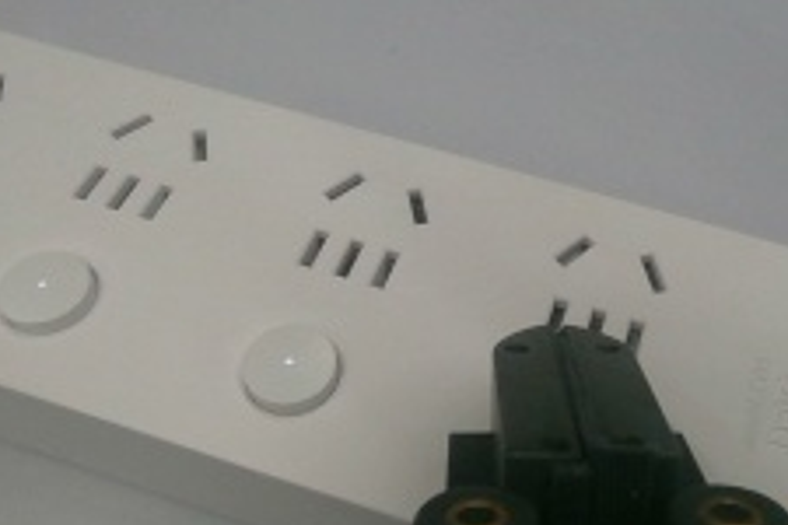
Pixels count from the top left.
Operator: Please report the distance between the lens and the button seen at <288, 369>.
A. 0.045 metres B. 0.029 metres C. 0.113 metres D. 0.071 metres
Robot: C
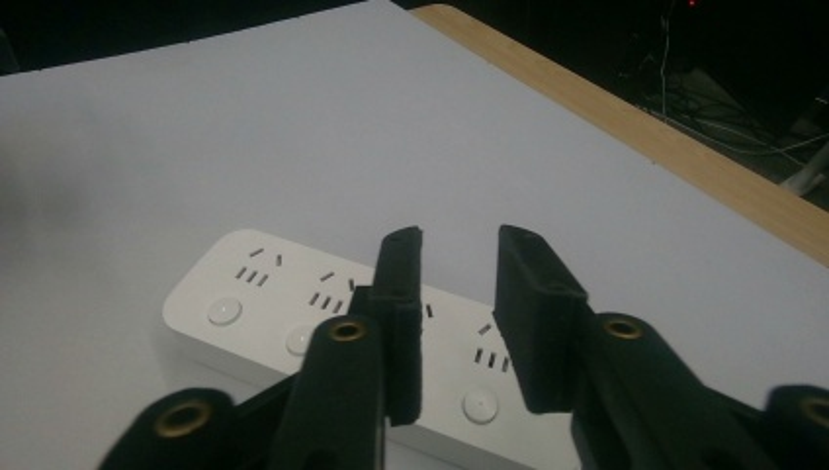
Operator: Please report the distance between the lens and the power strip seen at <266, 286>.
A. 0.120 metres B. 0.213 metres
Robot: B
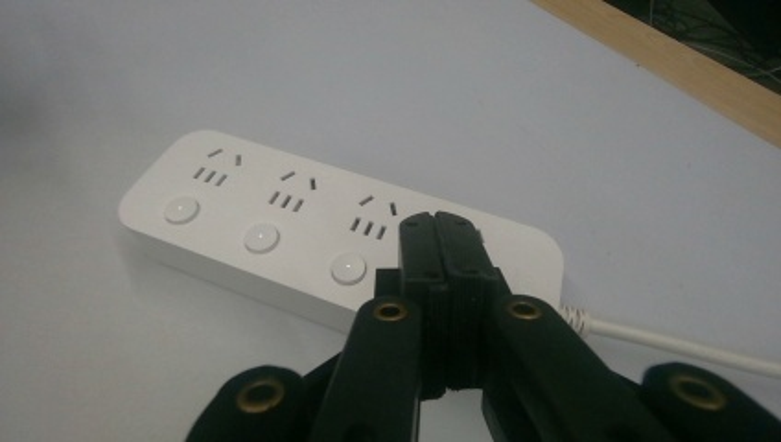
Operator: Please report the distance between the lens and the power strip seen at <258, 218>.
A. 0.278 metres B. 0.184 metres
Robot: B
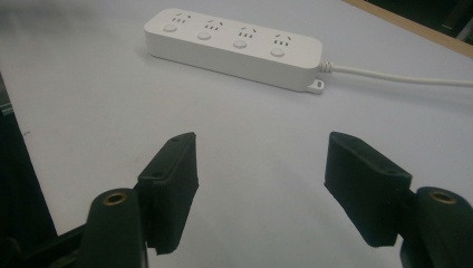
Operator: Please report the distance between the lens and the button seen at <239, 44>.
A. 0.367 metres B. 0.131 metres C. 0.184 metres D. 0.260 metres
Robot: D
